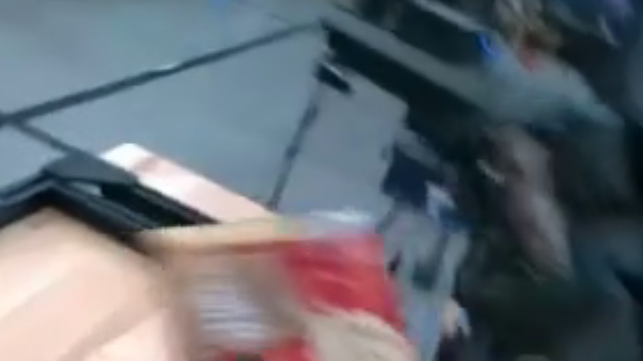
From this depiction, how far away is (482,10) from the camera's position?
988 mm

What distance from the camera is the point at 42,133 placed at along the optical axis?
258.1 centimetres

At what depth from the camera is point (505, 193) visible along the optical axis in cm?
26.1

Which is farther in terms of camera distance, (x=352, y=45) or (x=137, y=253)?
(x=352, y=45)

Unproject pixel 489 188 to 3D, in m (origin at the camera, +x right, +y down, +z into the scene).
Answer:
(0.059, 0.003, 0.265)

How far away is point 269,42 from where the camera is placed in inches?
182.30

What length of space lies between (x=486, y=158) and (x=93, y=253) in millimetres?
374

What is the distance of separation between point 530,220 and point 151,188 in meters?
0.448

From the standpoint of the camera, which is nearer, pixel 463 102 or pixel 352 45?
pixel 463 102

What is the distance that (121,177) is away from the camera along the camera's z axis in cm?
63.9

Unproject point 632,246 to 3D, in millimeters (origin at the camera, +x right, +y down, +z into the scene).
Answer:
(105, 23, 253)

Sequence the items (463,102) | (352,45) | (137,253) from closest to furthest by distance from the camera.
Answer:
(137,253)
(463,102)
(352,45)

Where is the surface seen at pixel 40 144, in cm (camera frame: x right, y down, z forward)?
(-93.4, -11.5, 250.0)

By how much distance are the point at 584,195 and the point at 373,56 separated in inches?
29.90

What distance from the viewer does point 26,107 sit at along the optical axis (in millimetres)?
2699

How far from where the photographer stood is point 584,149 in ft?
0.844

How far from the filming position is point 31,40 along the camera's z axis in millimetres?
3293

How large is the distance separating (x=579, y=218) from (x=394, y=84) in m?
0.746

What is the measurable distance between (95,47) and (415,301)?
124.12 inches

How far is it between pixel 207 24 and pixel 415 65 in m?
3.711

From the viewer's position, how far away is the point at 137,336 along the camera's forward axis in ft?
1.596

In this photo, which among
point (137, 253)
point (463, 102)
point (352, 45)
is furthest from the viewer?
point (352, 45)
